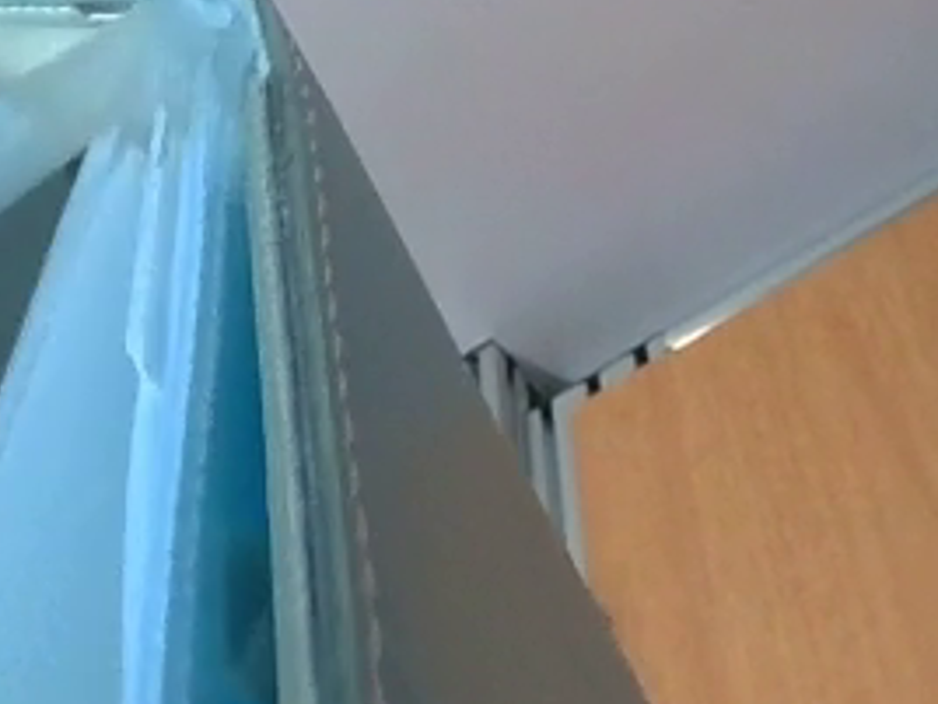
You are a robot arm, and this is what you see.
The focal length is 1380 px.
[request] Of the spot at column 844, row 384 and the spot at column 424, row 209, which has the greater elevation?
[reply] spot at column 424, row 209
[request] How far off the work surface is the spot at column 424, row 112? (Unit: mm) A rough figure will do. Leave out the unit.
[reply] 133
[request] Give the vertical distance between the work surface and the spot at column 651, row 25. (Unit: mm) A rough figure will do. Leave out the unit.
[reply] 108
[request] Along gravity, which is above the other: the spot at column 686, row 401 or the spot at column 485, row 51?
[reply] spot at column 485, row 51
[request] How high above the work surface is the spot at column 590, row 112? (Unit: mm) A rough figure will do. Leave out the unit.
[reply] 87
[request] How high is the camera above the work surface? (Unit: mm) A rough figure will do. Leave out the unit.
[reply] 394
